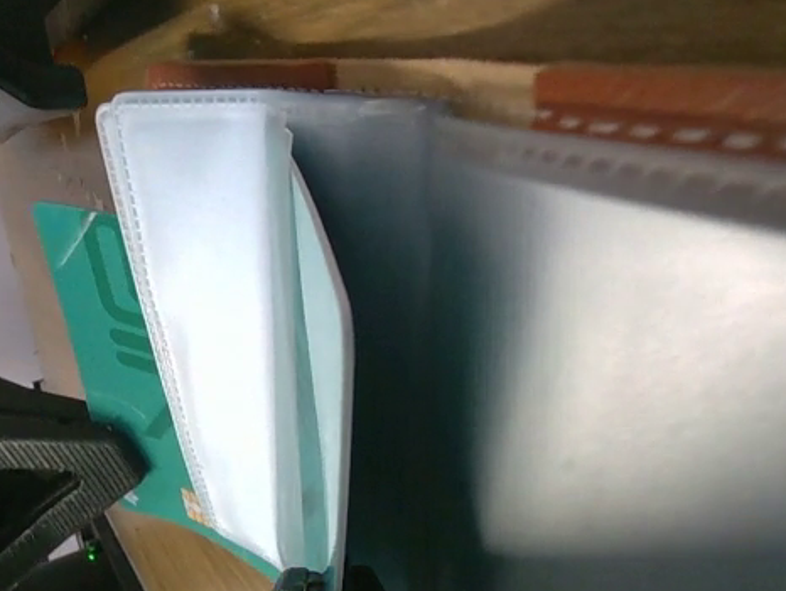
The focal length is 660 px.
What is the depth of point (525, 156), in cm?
6.3
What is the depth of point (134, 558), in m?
0.40
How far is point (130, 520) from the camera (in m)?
0.37
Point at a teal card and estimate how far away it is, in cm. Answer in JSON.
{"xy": [81, 238], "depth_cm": 12.9}
